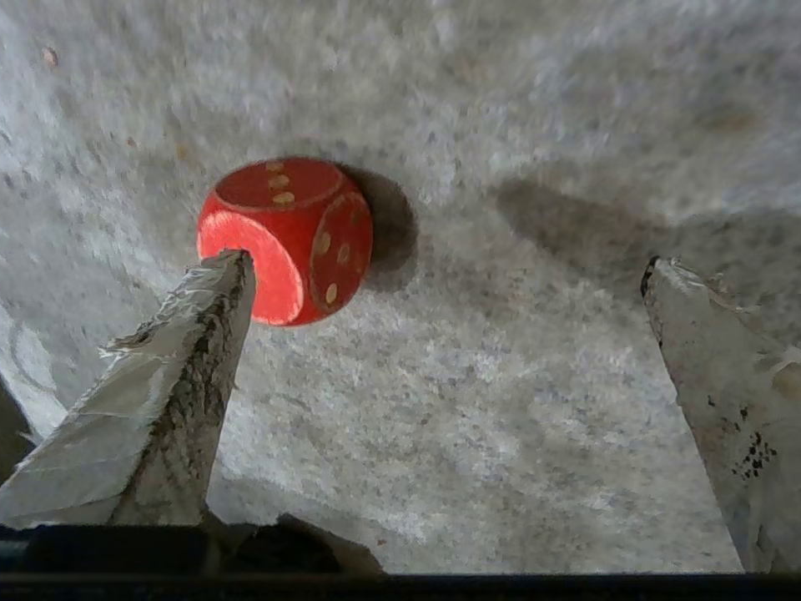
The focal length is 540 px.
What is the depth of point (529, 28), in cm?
15.6
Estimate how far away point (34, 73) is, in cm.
25.3
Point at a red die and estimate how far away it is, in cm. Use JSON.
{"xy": [284, 211], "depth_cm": 17.7}
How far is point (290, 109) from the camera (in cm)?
20.6
